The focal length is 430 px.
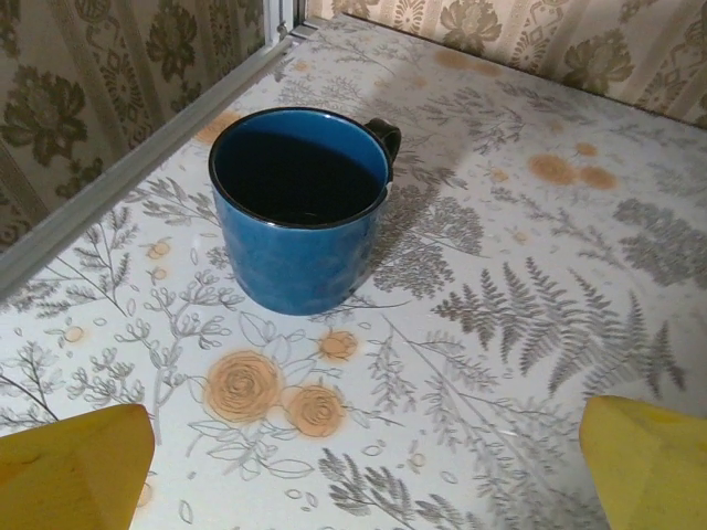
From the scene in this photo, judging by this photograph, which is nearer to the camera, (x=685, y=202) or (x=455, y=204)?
(x=455, y=204)

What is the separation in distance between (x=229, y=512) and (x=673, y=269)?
1.096ft

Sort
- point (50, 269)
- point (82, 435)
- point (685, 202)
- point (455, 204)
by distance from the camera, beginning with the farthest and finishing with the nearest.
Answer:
point (685, 202), point (455, 204), point (50, 269), point (82, 435)

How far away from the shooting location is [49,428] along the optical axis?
0.260 feet

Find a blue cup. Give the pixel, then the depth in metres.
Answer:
(298, 210), 0.284 metres

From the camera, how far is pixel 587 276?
0.30 meters

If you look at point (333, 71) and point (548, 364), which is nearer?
point (548, 364)

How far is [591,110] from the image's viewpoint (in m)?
0.44

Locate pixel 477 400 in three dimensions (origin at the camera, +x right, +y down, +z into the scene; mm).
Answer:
(67, 74, 237)

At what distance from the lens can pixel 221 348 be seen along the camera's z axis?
0.779ft

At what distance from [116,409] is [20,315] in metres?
0.20

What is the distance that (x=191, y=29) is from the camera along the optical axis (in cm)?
41.1

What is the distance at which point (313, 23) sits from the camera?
20.38 inches

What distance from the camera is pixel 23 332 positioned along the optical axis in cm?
23.0

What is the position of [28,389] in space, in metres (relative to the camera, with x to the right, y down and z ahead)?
(-0.164, 0.062, 0.212)

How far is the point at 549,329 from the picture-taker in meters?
0.27

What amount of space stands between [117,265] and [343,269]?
0.475ft

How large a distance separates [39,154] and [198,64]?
19.0 centimetres
